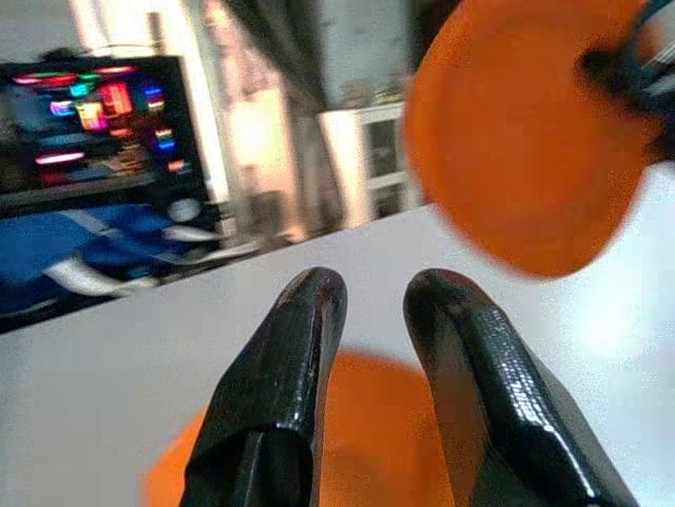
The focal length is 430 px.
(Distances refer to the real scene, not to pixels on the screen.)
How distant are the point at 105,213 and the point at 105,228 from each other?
3.0 centimetres

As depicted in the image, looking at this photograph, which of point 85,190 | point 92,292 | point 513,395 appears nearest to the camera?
point 513,395

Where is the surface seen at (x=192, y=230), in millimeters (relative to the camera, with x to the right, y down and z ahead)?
(-306, -50, 880)

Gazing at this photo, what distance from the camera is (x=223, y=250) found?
0.84 m

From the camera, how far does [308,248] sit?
0.78 m

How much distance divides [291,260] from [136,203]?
1.337ft

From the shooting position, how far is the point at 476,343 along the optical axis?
0.223 feet

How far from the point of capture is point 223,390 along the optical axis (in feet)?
0.21

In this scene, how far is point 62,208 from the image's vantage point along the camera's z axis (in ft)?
2.89

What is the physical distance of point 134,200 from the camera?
911 mm

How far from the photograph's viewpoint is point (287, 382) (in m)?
0.06

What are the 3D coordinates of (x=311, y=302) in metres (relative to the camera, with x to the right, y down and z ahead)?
(-0.006, 0.009, 0.079)

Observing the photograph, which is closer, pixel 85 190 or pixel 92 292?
pixel 92 292

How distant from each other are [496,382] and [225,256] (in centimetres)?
80.3

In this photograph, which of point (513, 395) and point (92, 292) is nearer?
point (513, 395)

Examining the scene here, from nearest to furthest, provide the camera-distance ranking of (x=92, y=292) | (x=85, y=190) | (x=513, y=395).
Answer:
(x=513, y=395)
(x=92, y=292)
(x=85, y=190)

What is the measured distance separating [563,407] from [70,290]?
0.80 metres

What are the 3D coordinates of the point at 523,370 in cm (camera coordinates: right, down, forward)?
(2.6, 1.7, 6.3)

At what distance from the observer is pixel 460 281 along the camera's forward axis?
0.283 feet

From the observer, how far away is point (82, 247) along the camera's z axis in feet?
2.43

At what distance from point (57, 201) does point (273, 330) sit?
1.00 metres
